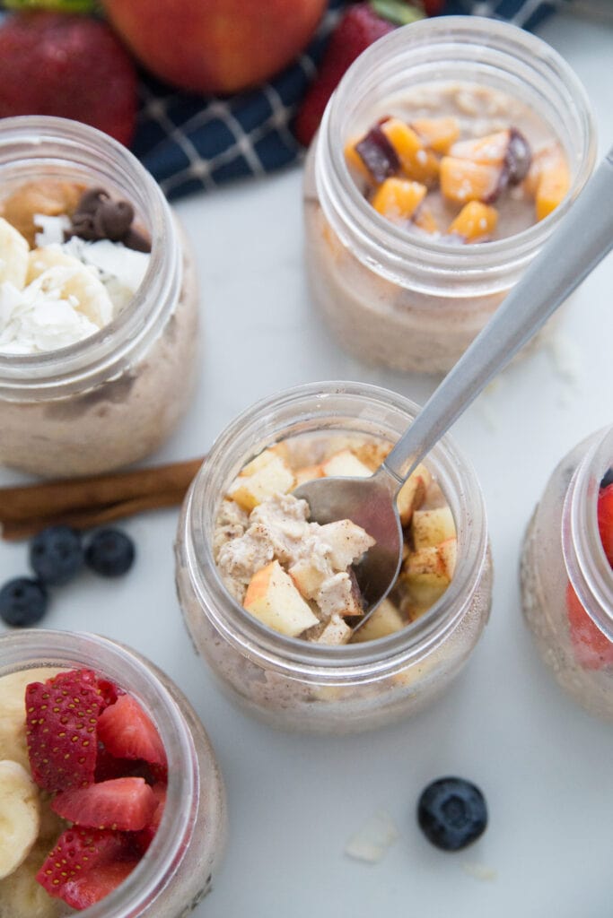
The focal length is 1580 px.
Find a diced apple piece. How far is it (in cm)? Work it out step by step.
Pixel: (277, 601)
Edges: (255, 574), (303, 629)
Apparent size = sqrt((303 - 255)^2 + (629 - 574)^2) = 73 px
Physical size ≈ 1.8 cm
Depth = focal length * physical size / apparent size = 1580 * 1.8 / 73 = 39.0 cm
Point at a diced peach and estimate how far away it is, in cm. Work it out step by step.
Pixel: (411, 151)
Edges: (388, 118), (433, 183)
Apparent size = sqrt((433 - 388)^2 + (183 - 118)^2) = 79 px
Physical size ≈ 2.2 cm
Depth = focal length * physical size / apparent size = 1580 * 2.2 / 79 = 44.0 cm
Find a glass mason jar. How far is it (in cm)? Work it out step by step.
Pixel: (425, 269)
Edges: (365, 359), (494, 21)
Apparent size = sqrt((494 - 365)^2 + (359 - 21)^2) = 362 px
Physical size ≈ 10.1 cm
Depth = focal length * physical size / apparent size = 1580 * 10.1 / 362 = 44.1 cm
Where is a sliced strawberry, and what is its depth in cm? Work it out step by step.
Pixel: (63, 731)
Edges: (61, 790), (64, 673)
Apparent size = sqrt((64 - 61)^2 + (790 - 673)^2) = 117 px
Physical size ≈ 2.8 cm
Depth = focal length * physical size / apparent size = 1580 * 2.8 / 117 = 37.8 cm
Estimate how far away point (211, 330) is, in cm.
47.6
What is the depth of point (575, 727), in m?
0.435
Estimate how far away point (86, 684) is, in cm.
38.1
